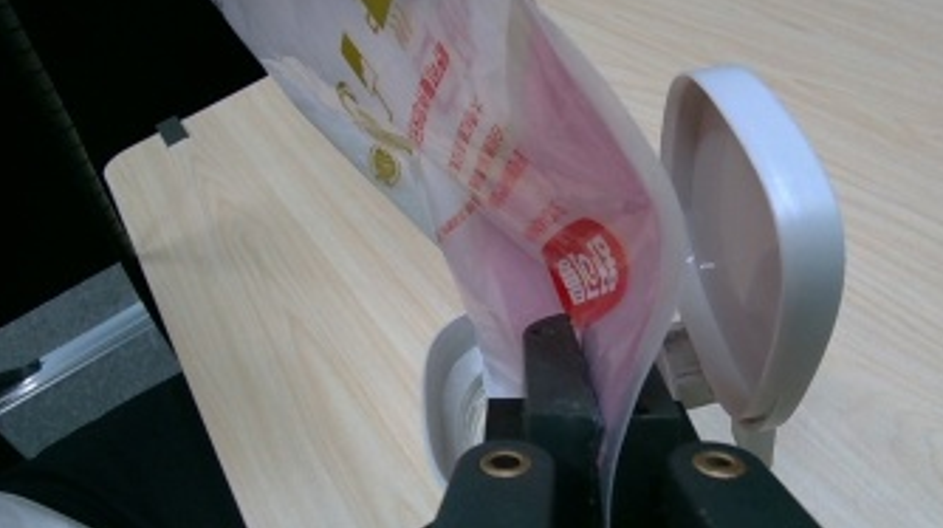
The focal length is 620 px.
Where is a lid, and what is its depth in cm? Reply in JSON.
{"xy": [769, 351], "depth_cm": 12.3}
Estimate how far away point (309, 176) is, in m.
0.46
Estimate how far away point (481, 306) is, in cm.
14.9
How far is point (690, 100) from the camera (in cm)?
14.8
